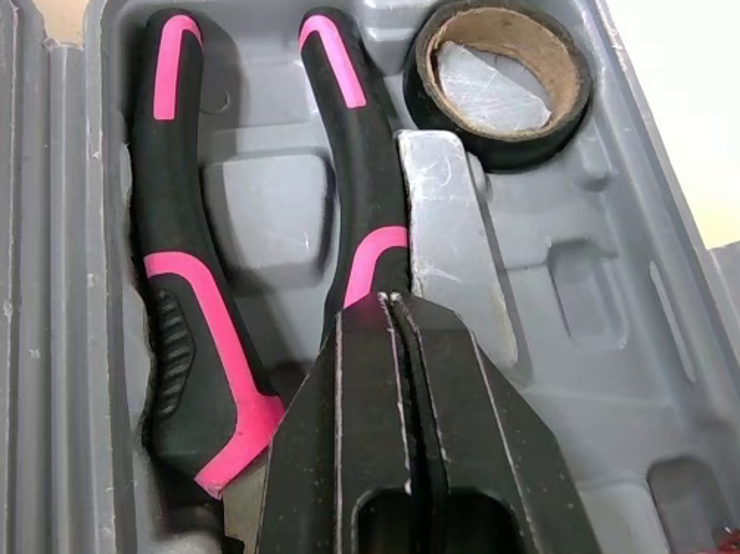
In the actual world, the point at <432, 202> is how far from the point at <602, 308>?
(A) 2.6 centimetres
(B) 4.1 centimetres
B
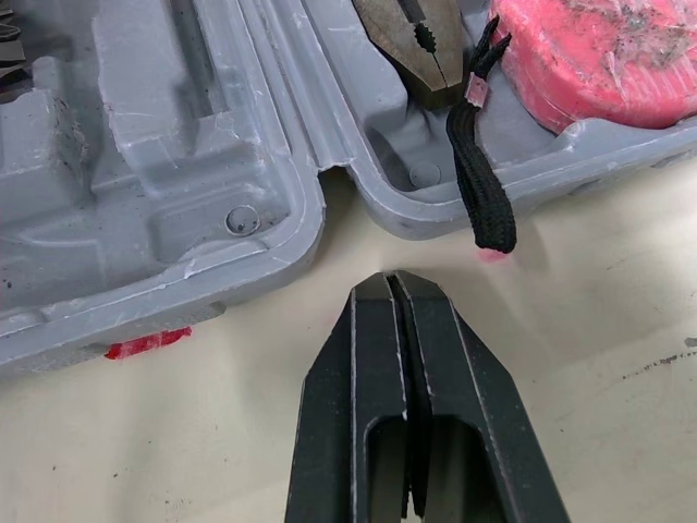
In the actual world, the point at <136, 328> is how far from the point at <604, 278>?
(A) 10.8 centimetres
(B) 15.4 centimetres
A
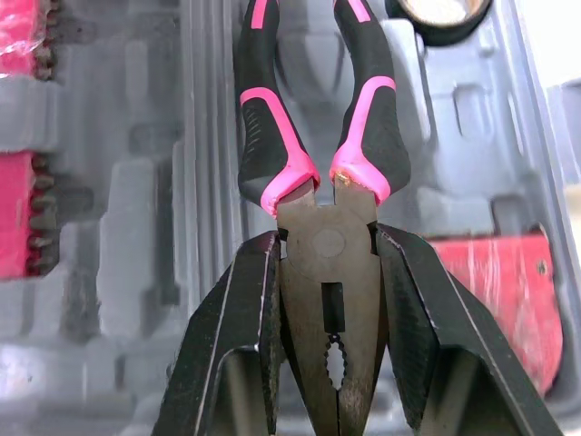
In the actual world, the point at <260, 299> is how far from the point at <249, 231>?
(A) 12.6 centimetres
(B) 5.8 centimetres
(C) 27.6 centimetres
B
